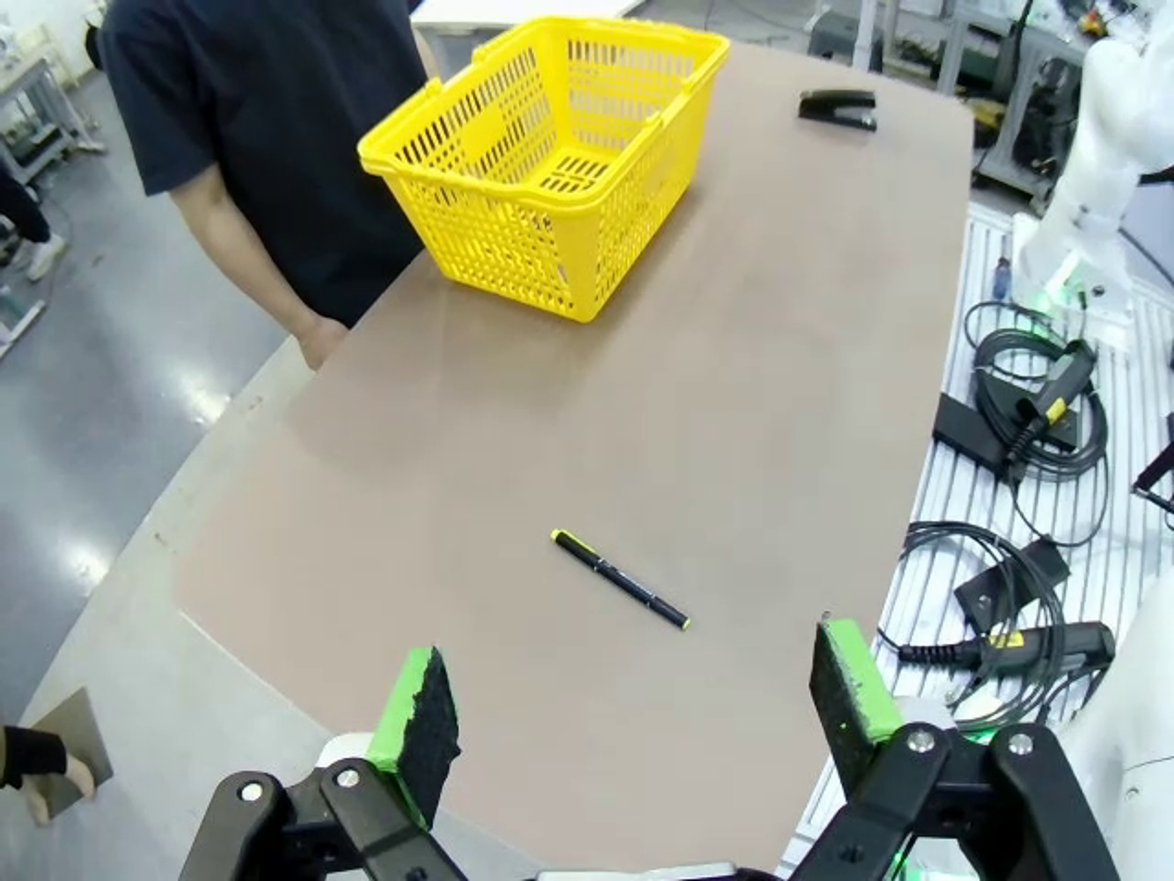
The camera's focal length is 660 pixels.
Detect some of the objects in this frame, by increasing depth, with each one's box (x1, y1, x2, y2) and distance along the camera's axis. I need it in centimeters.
- yellow plastic basket: [360, 18, 730, 321], 79.8 cm
- black stapler: [798, 90, 877, 132], 81.9 cm

